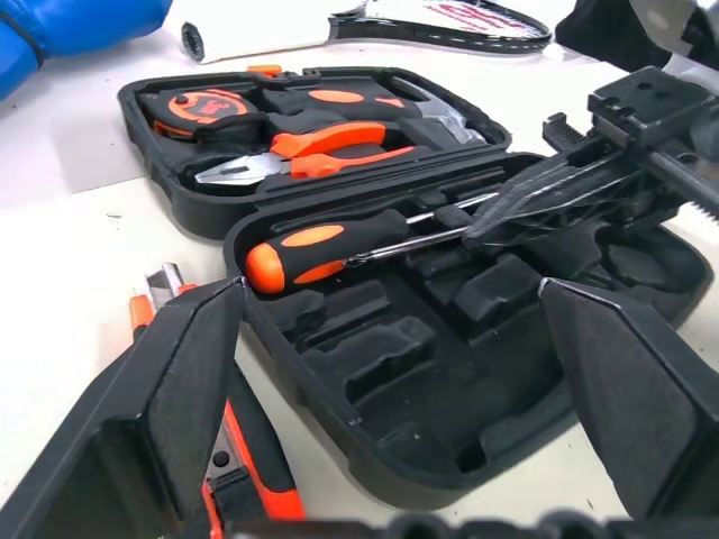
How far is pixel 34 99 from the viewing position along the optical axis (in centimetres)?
27.2

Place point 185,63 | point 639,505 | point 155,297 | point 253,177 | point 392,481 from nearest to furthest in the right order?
point 639,505 < point 392,481 < point 155,297 < point 253,177 < point 185,63

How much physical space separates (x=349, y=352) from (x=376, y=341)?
0.012 meters

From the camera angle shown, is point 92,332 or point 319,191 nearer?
point 92,332

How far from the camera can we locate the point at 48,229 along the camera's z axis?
0.644 feet

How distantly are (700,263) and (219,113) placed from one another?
271 millimetres

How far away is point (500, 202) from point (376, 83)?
0.194m

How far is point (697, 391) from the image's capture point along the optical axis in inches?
2.37

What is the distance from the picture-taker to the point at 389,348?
0.161m

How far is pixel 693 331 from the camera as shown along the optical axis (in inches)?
8.98

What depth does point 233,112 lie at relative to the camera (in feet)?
0.845

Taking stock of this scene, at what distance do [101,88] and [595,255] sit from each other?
326mm

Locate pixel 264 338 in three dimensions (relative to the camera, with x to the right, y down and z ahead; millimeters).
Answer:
(-33, 23, 154)

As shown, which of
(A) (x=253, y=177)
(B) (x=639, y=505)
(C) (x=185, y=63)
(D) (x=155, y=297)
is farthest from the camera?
(C) (x=185, y=63)

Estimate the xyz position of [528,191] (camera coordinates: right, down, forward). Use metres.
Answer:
(0.071, -0.034, 0.187)

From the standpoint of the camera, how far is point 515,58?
0.504m

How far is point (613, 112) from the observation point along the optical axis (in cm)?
17.1

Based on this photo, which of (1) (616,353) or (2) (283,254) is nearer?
(1) (616,353)

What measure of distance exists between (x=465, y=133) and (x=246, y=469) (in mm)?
244

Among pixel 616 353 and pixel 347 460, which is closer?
pixel 616 353

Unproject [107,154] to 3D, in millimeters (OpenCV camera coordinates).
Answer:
(-140, -66, 244)

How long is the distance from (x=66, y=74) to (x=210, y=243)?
204 mm

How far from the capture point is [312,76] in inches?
12.44
